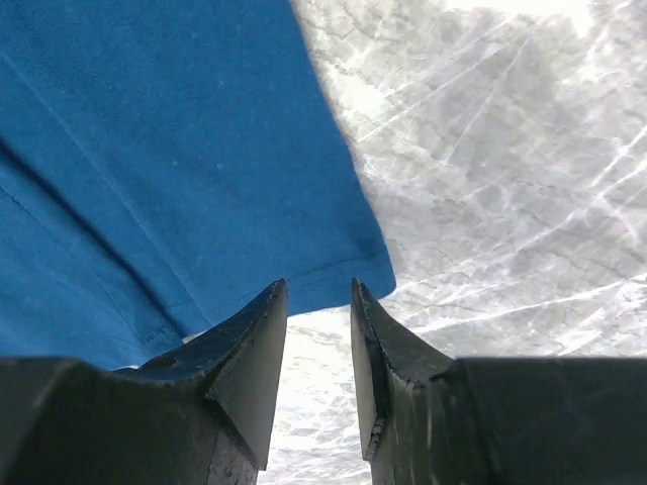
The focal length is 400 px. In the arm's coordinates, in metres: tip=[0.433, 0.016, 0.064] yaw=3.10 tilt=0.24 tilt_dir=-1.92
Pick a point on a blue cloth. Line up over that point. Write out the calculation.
Blue cloth: pixel (178, 177)
Where the gripper would land: (313, 217)
Gap right in the image ≈ -0.057 m
Gap up in the image ≈ 0.024 m
Image right, in the arm's axes = (cos(yaw), sin(yaw)) = (cos(3.10), sin(3.10)) = (-0.999, 0.042)
Image up, in the arm's axes = (-sin(yaw), cos(yaw)) = (-0.042, -0.999)
Move = gap right × image right + gap up × image up = -0.057 × (-0.999, 0.042) + 0.024 × (-0.042, -0.999) = (0.056, -0.026) m
New position = tip + move = (0.433, 0.016) + (0.056, -0.026) = (0.489, -0.010) m
Distance to move = √(0.056² + (-0.026)²) = 0.062 m
Lined up before moving (within 0.02 m)? 0.062 ≥ 0.02, so no
